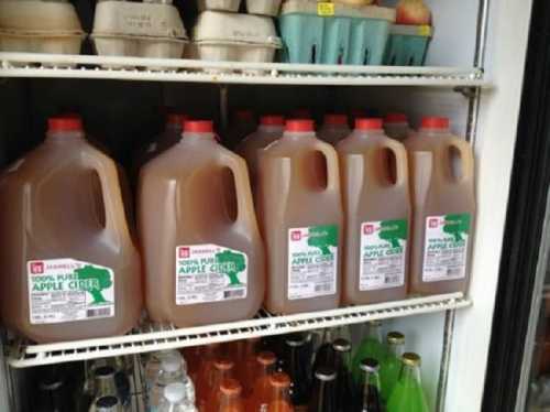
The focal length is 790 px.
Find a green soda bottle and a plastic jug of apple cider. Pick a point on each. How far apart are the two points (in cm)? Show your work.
Green soda bottle: at (392, 364), depth: about 123.8 cm
Plastic jug of apple cider: at (199, 234), depth: about 97.3 cm
Gap across the image: about 34.9 cm
Depth gap = 123.8 - 97.3 = 26.5 cm
Total distance = sqrt(gap across the image^2 + depth gap^2) = sqrt(34.9^2 + 26.5^2) = 43.8 cm
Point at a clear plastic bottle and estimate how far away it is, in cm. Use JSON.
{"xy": [300, 220], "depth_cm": 101.3}
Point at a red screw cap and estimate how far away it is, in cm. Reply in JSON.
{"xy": [65, 123], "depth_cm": 94.5}
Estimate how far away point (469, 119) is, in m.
1.110
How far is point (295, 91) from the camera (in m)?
1.440
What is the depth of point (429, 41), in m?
1.171
